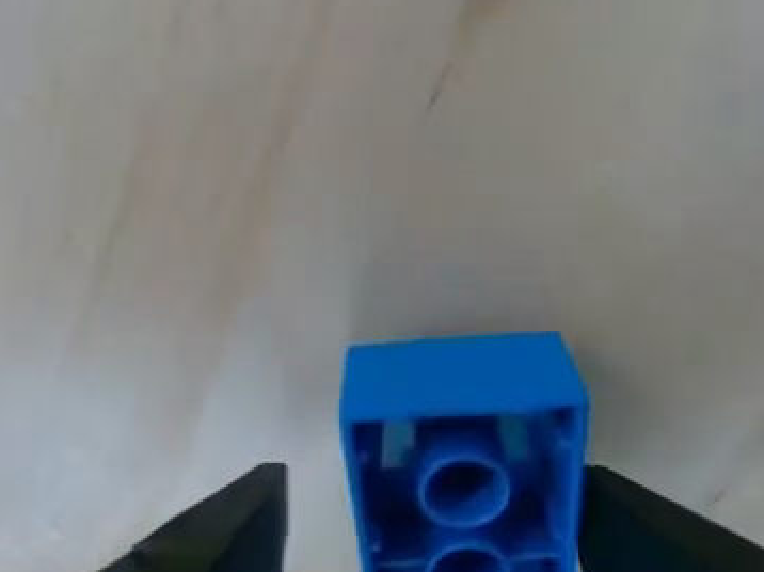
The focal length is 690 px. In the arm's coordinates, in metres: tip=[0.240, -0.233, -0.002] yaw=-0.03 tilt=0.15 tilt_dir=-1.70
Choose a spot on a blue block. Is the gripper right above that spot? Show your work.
Blue block: pixel (464, 521)
Spot straight below the gripper: (442, 500)
Offset right in the image: about 0.002 m
Offset up in the image: about 0.008 m (measured parallel to the ground, though from here the point appears below the landing spot)
Image right, in the arm's axes = (cos(yaw), sin(yaw)) = (cos(-0.03), sin(-0.03)) = (1.000, -0.030)
Image up, in the arm's axes = (-sin(yaw), cos(yaw)) = (0.030, 1.000)
Move = offset right * image right + offset up * image up = 0.002 * (1.000, -0.030) + 0.008 * (0.030, 1.000) = (0.002, 0.008) m
New position = tip + move = (0.240, -0.233) + (0.002, 0.008) = (0.242, -0.225) m
Length of the move = sqrt(0.002^2 + 0.008^2) = 0.008 m
Lined up (within 0.02 m)? 0.008 < 0.02, so yes
